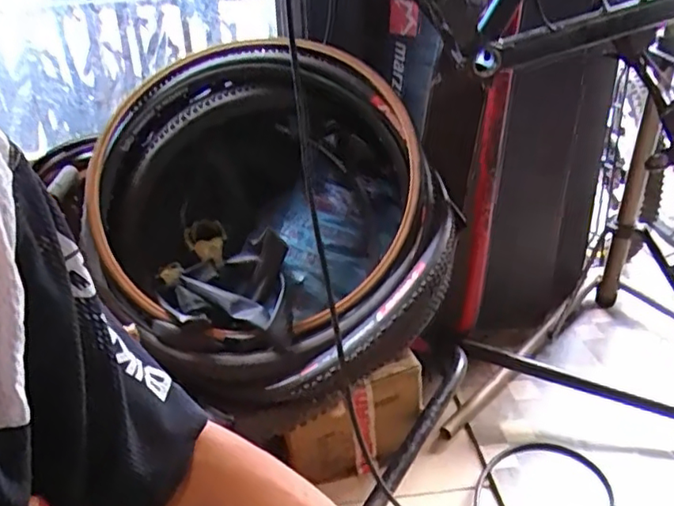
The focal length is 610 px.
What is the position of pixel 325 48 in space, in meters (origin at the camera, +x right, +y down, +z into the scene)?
(-0.023, -0.413, 1.228)

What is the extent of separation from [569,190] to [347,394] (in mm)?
798

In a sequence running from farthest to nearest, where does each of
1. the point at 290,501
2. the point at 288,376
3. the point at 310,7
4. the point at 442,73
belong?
the point at 310,7, the point at 442,73, the point at 288,376, the point at 290,501

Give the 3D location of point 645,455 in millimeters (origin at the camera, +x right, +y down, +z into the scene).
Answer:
(651, 429, 1285)

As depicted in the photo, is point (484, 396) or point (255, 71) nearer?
point (255, 71)

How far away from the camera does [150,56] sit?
7.536ft

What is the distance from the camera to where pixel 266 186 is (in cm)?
135.3

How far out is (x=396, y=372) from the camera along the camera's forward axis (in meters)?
1.20

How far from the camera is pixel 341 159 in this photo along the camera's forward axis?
125.5cm

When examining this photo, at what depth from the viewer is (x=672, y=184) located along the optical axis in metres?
2.26

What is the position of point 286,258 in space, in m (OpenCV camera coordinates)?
(-0.098, 0.012, 1.186)

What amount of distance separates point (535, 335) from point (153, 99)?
3.352 ft

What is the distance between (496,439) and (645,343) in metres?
0.53

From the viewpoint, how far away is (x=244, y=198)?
54.00 inches

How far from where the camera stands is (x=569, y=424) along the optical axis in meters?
1.35

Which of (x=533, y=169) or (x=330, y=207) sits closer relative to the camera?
(x=330, y=207)

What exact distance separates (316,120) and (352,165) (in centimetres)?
11.7

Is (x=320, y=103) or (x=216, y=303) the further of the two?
(x=320, y=103)

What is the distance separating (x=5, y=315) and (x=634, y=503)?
4.240 feet

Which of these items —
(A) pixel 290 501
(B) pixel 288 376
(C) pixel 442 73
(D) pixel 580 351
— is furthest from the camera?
(D) pixel 580 351

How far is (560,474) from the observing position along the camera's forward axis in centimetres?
121.2

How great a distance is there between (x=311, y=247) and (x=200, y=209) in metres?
0.33

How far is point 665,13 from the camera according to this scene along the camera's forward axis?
33.03 inches
